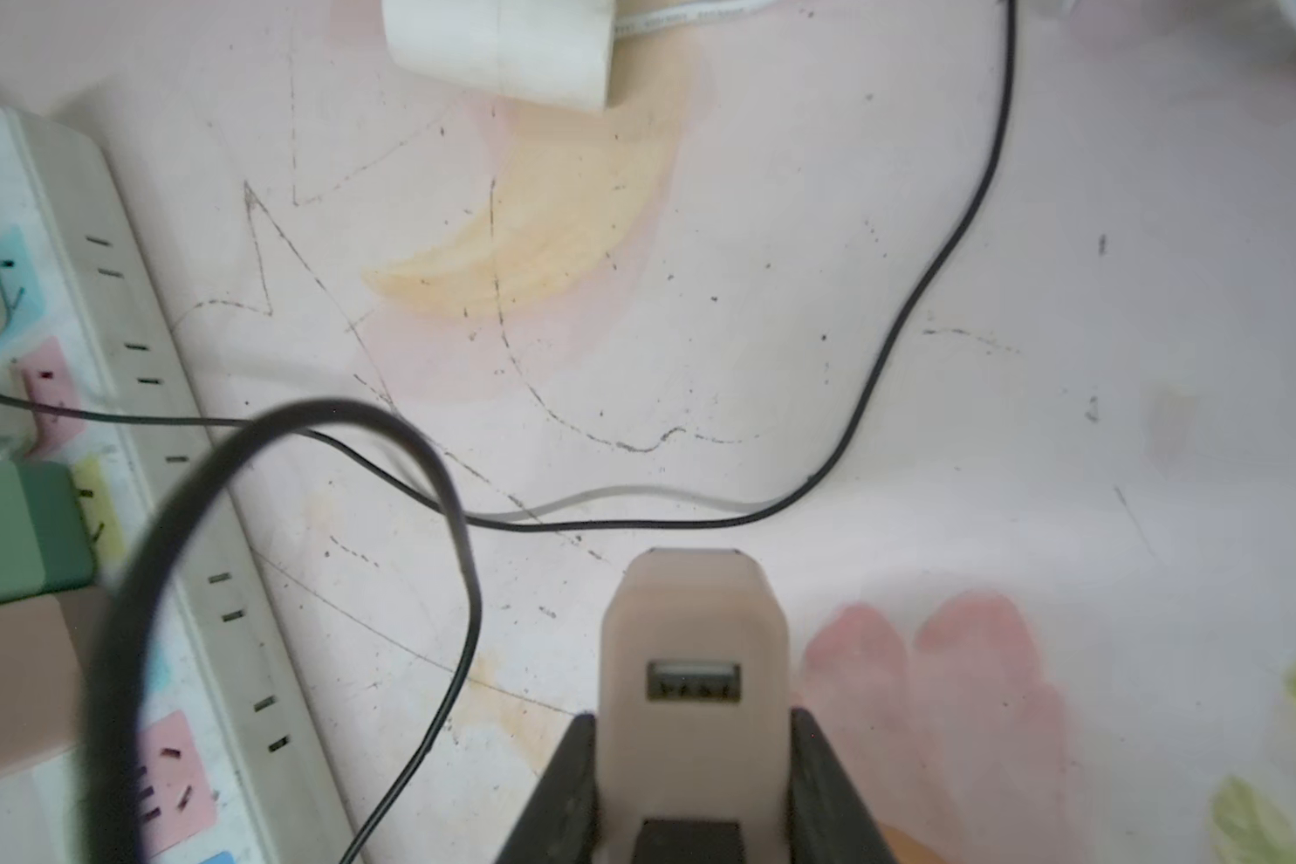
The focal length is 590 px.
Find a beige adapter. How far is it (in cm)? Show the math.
Pixel: (696, 649)
Edges: (596, 736), (789, 741)
Size in the image = √((789 - 596)² + (741 - 736)²) = 193 px
True size ≈ 2.6 cm
Depth = focal length × true size / size in the image = 590 × 2.6 / 193 = 7.9 cm
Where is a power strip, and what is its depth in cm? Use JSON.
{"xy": [15, 195], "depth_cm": 20.4}
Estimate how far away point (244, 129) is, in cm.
22.3
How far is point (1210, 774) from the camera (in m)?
0.157
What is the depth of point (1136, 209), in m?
0.172
